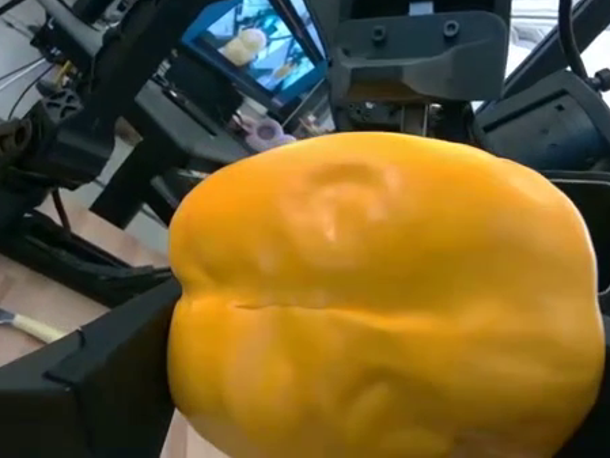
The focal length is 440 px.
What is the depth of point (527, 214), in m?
0.066
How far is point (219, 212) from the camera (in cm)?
7.9
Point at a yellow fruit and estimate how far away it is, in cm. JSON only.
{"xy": [387, 330], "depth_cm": 6.6}
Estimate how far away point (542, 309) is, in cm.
6.5
